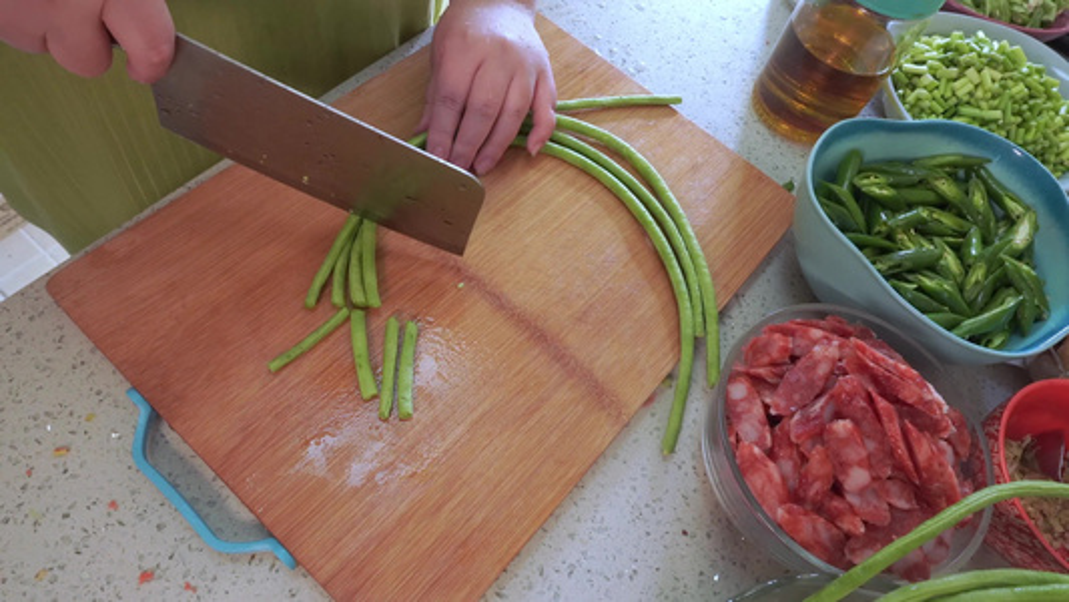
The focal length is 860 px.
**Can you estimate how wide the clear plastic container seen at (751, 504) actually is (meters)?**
0.157

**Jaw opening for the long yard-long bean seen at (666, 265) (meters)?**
0.009

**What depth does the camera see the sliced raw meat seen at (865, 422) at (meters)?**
0.458

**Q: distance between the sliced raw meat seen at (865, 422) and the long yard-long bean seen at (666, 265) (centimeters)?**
16.5

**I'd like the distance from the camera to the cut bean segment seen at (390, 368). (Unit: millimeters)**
495

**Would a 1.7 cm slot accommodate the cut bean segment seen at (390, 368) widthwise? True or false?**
true

